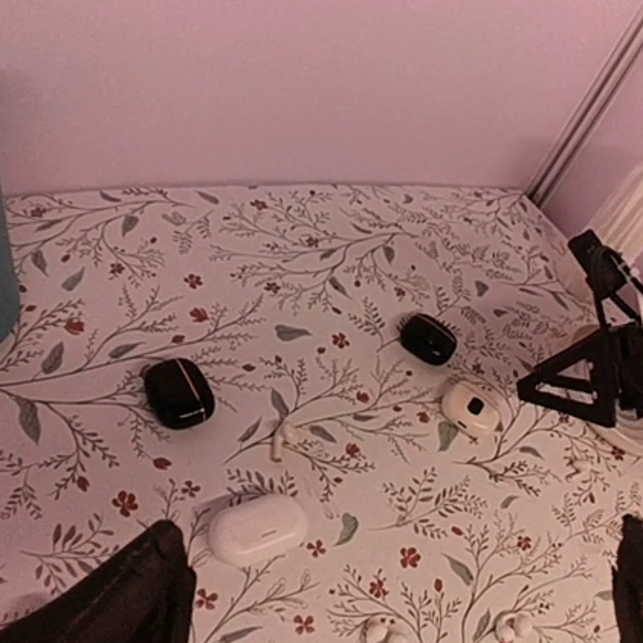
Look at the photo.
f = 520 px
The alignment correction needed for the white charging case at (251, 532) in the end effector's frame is 9.1 cm left and 16.6 cm down.
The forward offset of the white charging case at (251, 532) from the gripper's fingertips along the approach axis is 13.1 cm.
